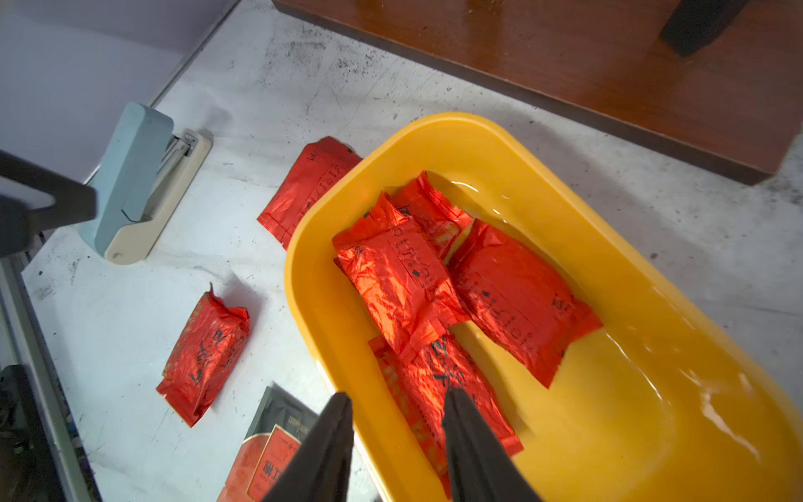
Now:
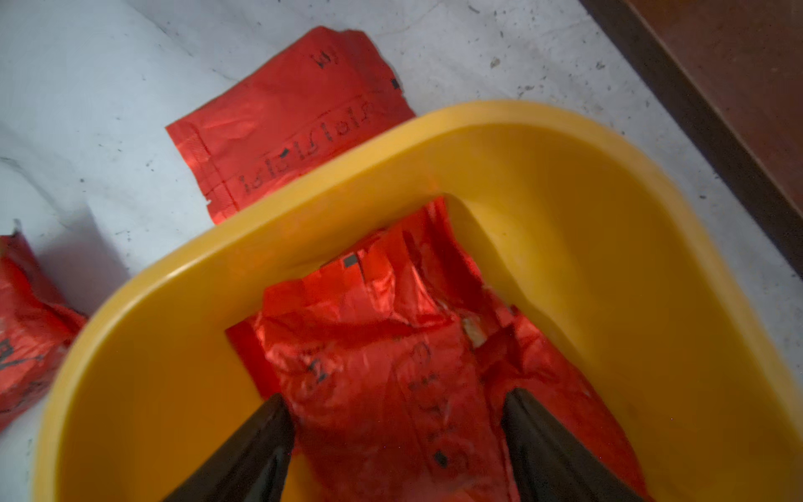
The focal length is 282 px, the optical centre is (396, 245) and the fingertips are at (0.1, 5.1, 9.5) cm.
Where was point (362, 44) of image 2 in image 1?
[329, 141]
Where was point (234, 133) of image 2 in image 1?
[285, 207]
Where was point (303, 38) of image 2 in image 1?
[302, 152]
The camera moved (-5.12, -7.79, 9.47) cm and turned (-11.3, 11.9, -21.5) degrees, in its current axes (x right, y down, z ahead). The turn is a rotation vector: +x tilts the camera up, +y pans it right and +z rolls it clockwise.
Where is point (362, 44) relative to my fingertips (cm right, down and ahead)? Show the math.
Same point in image 1: (329, 141)
Lens distortion: small, but non-square pixels can throw off triangulation
Estimated depth ≈ 13.6 cm
Right of the camera ≈ -1.7 cm
Down from the camera ≈ -9.0 cm
Offset = (right, down, depth) - fingertips = (-1.7, -9.0, 13.6) - (0.1, 5.1, 9.5) = (-1.8, -14.1, 4.1) cm
Between the fingers? no
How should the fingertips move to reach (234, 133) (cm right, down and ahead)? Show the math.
Same point in image 1: (285, 207)
Lens distortion: small
Without the rotation = (285, 207) rotated by (11.3, -11.9, 21.5) degrees = (239, 83)
Parallax in y = 83 - 133 = -50 px
Pixels from centre = 83 - 245 = -162 px
Depth = (focal length × move down - pixels from centre × move ahead) / parallax = (282 × (-7.79) - (-162) × 9.47) / (-50) = (-2196.78 - (-1534.14)) / (-50) = -662.64 / (-50) = 13.3 cm
Right of the camera ≈ -7.6 cm
Down from the camera ≈ -4.9 cm
Offset = (right, down, depth) - fingertips = (-7.6, -4.9, 13.3) - (0.1, 5.1, 9.5) = (-7.7, -10.0, 3.8) cm
Between the fingers? no
